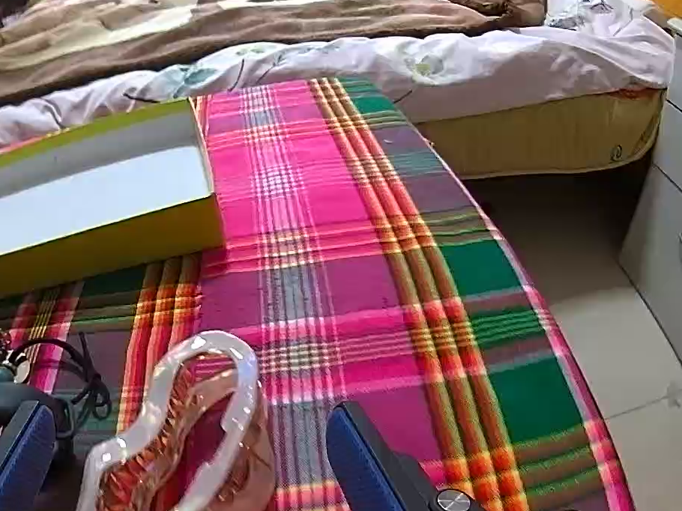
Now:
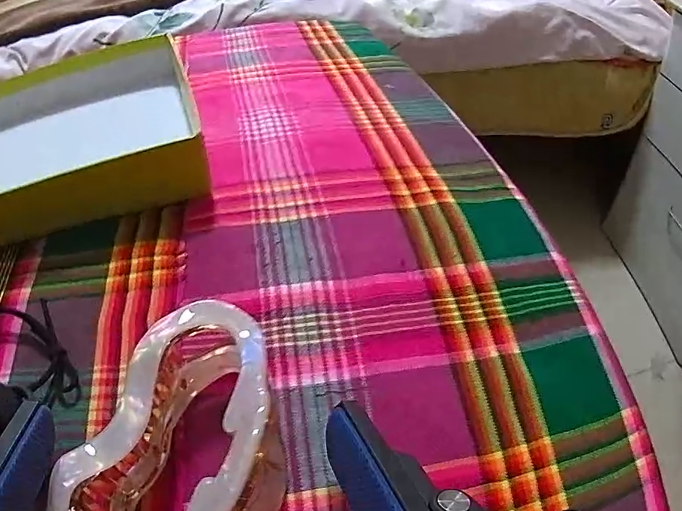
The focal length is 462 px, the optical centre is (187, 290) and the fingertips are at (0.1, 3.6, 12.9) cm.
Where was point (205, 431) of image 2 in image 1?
[211, 438]
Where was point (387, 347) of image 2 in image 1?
[366, 371]
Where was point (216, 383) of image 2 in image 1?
[222, 401]
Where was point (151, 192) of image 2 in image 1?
[172, 244]
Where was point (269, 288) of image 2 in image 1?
[270, 323]
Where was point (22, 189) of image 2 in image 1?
[59, 239]
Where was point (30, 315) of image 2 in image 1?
[69, 344]
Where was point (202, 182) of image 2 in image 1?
[217, 235]
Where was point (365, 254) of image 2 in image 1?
[353, 294]
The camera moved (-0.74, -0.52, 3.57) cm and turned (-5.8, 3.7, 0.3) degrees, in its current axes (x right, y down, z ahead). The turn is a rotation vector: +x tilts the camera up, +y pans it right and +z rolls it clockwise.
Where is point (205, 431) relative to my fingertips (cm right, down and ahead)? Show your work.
Match in image 1: (211, 438)
Lens distortion: small
Corrected for the turn = (211, 438) rotated by (5.8, -3.7, -0.3) degrees = (182, 388)
Shift in y = 388 - 431 = -43 px
Pixels from centre = 388 - 290 = 98 px
Depth = (focal length * move down - pixels from centre * move ahead) / shift = (462 * (-0.52) - 98 * 3.57) / (-43) = (-240.24 - 349.86) / (-43) = -590.1 / (-43) = 13.7 cm
Right of the camera = (x - centre x) * depth / focal length = (205 - 187) * 13.7 / 462 = 0.5 cm
Down from the camera = (y - centre y) * depth / focal length = (431 - 290) * 13.7 / 462 = 4.2 cm
Offset = (right, down, depth) - fingertips = (0.5, 4.2, 13.7) - (0.1, 3.6, 12.9) = (0.4, 0.6, 0.8) cm
Is that point where the fingertips would close? maybe
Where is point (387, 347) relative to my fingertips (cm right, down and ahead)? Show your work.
Match in image 1: (366, 371)
Lens distortion: large, but it has little effect on this depth
Corrected for the turn = (366, 371) rotated by (5.8, -3.7, -0.3) degrees = (331, 321)
Shift in x = 331 - 387 = -56 px
Pixels from centre = 331 - 187 = 144 px
Depth = (focal length * move right - pixels from centre * move ahead) / shift = (462 * (-0.74) - 144 * 3.57) / (-56) = (-341.88 - 514.08) / (-56) = -855.96 / (-56) = 15.3 cm
Right of the camera ~ 7.1 cm
Down from the camera ~ 2.0 cm
Offset = (right, down, depth) - fingertips = (7.1, 2.0, 15.3) - (0.1, 3.6, 12.9) = (7.0, -1.6, 2.4) cm
Is that point where the fingertips would close? no
